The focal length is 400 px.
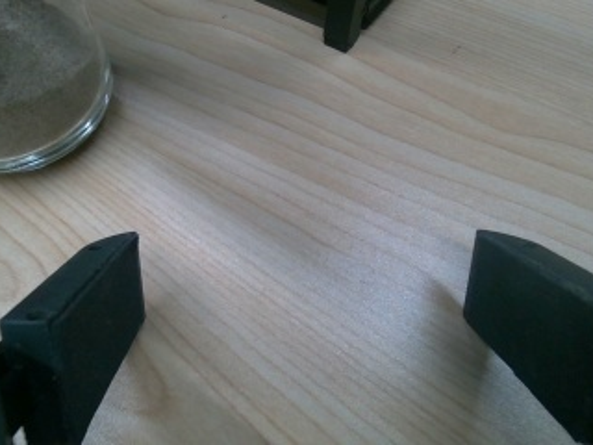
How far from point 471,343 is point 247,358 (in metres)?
0.054

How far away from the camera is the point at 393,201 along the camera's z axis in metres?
0.118

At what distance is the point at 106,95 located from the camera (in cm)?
12.1

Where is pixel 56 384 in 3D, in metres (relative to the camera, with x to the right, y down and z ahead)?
(-0.034, 0.023, 0.055)

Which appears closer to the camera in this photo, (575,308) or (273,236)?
(575,308)

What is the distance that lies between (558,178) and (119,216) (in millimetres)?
129

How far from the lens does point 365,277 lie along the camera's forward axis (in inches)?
4.21

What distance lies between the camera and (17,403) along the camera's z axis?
0.053 m

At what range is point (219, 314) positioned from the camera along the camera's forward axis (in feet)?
0.327

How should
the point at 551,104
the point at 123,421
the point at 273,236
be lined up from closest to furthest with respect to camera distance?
the point at 123,421 < the point at 273,236 < the point at 551,104

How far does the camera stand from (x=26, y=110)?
0.097m

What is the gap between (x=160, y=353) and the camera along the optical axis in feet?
0.308

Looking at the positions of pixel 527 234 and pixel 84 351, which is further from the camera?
pixel 527 234

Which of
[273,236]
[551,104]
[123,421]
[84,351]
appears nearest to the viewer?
[84,351]

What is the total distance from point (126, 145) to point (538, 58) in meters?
0.148

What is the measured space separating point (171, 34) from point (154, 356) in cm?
11.9

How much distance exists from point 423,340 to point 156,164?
8.9 centimetres

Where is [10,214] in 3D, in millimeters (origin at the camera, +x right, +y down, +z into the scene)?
(-82, -2, 109)

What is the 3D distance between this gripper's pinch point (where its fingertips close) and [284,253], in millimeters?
5

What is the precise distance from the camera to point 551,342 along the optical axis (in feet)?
0.221

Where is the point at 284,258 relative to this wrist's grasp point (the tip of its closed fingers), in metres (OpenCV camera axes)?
(-0.003, 0.003, -0.005)

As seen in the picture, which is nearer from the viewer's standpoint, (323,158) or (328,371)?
(328,371)

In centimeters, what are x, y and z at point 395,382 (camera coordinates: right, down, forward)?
(2.3, 3.7, 9.5)

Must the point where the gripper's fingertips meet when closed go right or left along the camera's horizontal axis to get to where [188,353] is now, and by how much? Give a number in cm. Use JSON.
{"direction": "left", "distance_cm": 2.6}

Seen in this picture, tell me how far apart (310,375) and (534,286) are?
5.0cm

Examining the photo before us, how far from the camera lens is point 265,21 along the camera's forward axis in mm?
156

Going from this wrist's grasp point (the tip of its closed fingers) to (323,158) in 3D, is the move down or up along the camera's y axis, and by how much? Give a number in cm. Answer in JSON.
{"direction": "up", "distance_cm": 2.6}
